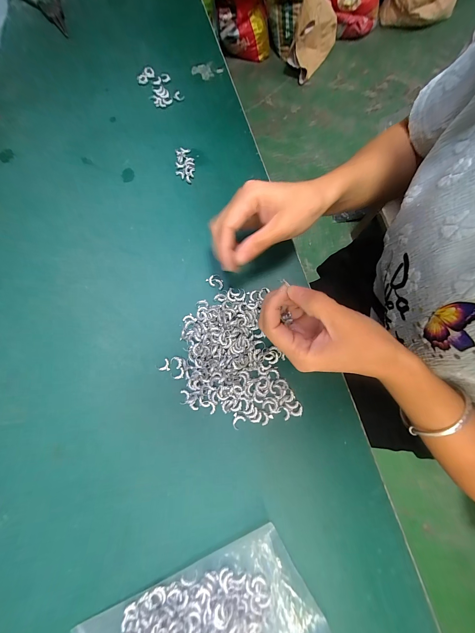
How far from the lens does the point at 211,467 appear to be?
249 millimetres

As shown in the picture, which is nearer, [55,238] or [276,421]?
[276,421]

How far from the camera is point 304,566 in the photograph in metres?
0.230

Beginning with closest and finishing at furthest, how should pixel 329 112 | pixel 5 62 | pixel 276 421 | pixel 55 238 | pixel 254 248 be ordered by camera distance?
pixel 254 248 < pixel 276 421 < pixel 55 238 < pixel 5 62 < pixel 329 112

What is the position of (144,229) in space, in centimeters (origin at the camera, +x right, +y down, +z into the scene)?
(-11.9, -11.1, 31.3)

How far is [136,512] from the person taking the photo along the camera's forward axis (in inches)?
9.48

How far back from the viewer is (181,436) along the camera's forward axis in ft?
0.844

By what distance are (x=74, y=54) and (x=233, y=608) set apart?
0.734m

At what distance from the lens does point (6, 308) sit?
0.290 meters

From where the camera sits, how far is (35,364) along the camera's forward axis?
0.900ft

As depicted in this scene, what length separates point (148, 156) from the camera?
341 mm

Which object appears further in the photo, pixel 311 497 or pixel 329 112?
pixel 329 112

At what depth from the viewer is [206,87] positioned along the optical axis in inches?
14.45

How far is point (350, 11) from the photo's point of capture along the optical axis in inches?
52.02

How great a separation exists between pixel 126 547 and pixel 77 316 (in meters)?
0.241

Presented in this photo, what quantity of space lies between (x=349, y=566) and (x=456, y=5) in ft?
8.656

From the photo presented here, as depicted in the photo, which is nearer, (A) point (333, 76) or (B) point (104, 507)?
(B) point (104, 507)

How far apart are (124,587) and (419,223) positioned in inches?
16.87

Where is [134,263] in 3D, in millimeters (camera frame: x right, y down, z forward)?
(-126, -64, 301)

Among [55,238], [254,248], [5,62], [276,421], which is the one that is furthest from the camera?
[5,62]

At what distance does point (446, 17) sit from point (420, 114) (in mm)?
2163

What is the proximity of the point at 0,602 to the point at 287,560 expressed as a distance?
26.4 cm

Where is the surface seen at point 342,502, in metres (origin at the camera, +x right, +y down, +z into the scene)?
(0.104, 0.185, 0.244)
